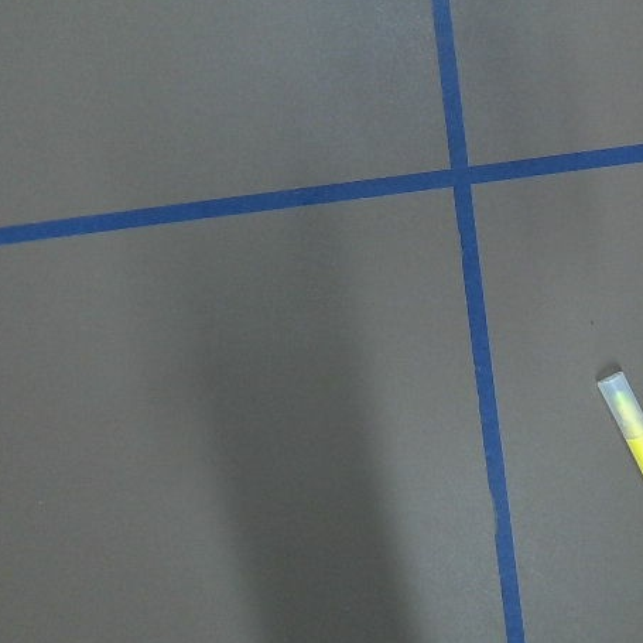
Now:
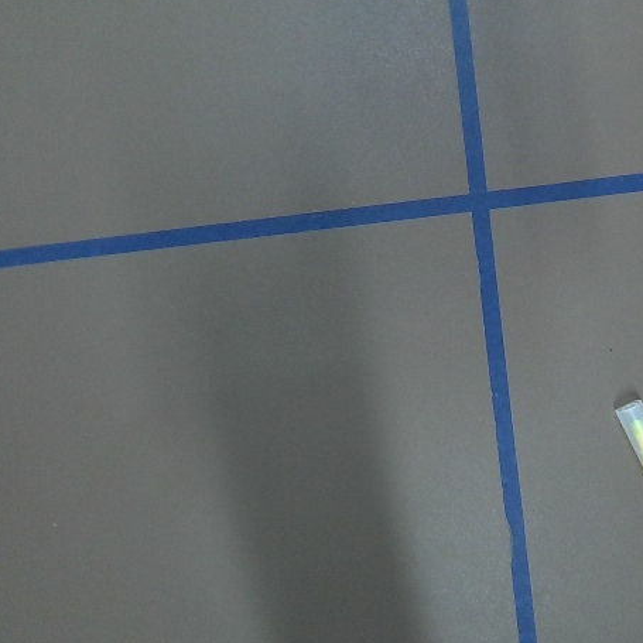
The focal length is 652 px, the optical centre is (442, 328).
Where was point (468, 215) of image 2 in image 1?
[449, 190]
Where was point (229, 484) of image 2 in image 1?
[215, 459]
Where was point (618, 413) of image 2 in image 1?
[599, 385]
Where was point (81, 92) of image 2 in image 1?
[64, 71]
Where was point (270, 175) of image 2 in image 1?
[253, 152]
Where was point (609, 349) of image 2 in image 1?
[591, 322]
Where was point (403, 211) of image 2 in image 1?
[385, 186]
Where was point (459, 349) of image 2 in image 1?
[442, 324]
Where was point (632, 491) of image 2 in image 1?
[615, 463]
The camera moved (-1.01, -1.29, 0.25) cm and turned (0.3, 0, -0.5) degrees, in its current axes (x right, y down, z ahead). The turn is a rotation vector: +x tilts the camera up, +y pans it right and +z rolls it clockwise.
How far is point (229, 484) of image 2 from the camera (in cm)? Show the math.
In image 1: (215, 459)
Lens distortion: small
Corrected for the turn = (215, 459) rotated by (-0.3, 0, 0.5) degrees = (214, 461)
Parallax in y = 461 - 484 = -23 px
Pixels from centre = 461 - 328 = 133 px
Depth = (focal length * move down - pixels from centre * move ahead) / parallax = (652 * (-1.29) - 133 * 0.25) / (-23) = (-841.08 - 33.25) / (-23) = -874.33 / (-23) = 38.0 cm
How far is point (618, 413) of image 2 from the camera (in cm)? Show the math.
In image 1: (599, 385)
Lens distortion: small
Corrected for the turn = (599, 385) rotated by (-0.3, 0, 0.5) degrees = (599, 390)
Parallax in y = 390 - 413 = -23 px
Pixels from centre = 390 - 328 = 62 px
Depth = (focal length * move down - pixels from centre * move ahead) / parallax = (652 * (-1.29) - 62 * 0.25) / (-23) = (-841.08 - 15.5) / (-23) = -856.58 / (-23) = 37.2 cm
